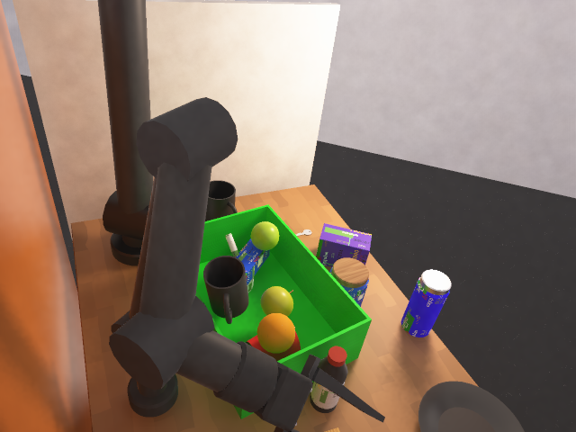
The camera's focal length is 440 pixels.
Prompt: am i right that pixel <470, 301> is further from camera than the bottle seen at <336, 370>
Return JSON.
Response: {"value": true}

Prompt: am i right that the jar seen at <426, 303> is further from camera than pixel <301, 195>
Return JSON.
Response: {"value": false}

Prompt: am i right that the box seen at <342, 245> is further from camera than the mug seen at <227, 276>
Return JSON.
Response: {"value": true}

Prompt: am i right that pixel <220, 124> is further from camera than pixel <255, 420>
Return JSON.
Response: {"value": false}

Prompt: am i right that pixel <167, 213> is further from camera than pixel <415, 321>
Return JSON.
Response: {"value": false}

Prompt: the depth at pixel <265, 344> (mm)? No need to be exact. Return JSON.
Response: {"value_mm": 746}

